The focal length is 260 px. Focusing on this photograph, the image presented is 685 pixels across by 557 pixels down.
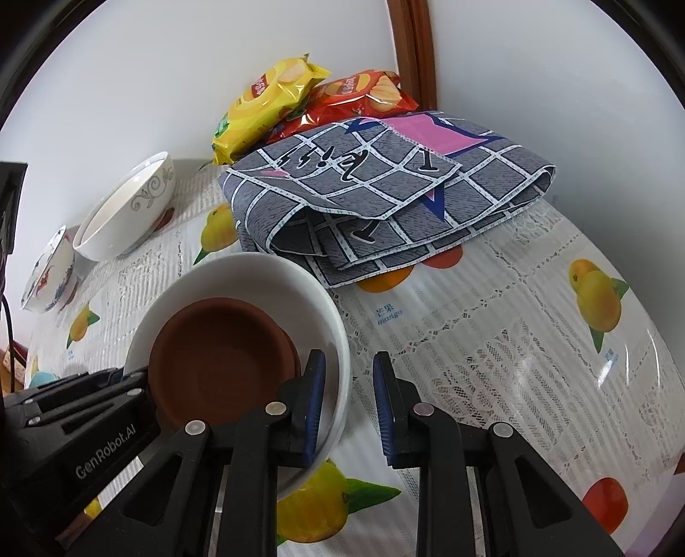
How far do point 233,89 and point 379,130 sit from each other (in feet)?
0.949

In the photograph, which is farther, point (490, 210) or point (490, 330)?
point (490, 210)

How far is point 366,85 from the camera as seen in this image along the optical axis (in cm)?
25.7

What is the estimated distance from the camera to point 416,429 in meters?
0.066

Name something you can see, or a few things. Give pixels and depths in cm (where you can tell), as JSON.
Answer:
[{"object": "yellow crisp packet", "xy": [266, 103], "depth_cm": 24.9}, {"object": "red crisp packet", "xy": [355, 99], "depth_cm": 25.6}, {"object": "brown clay dish", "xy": [218, 360], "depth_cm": 11.9}, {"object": "blue-and-red painted bowl", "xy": [52, 270]}, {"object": "folded grey checked cloth", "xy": [385, 202], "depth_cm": 17.6}, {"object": "white bowl", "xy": [240, 274], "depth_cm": 13.1}]

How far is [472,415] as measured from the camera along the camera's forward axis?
12.0cm

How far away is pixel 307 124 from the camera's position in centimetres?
28.6

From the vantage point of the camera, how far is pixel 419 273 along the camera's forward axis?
0.570 feet

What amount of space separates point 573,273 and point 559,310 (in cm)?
4.4

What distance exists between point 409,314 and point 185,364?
131mm

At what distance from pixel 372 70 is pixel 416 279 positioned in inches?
12.09

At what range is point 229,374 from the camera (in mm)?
117

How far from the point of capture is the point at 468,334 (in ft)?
0.478

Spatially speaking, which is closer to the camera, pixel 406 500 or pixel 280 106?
pixel 406 500

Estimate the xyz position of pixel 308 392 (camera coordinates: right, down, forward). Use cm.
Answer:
(-1.3, 3.4, 8.5)

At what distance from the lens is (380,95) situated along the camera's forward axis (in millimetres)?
247

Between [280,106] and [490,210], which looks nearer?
[490,210]

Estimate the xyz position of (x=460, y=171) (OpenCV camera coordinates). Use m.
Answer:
(0.094, -0.101, 0.190)
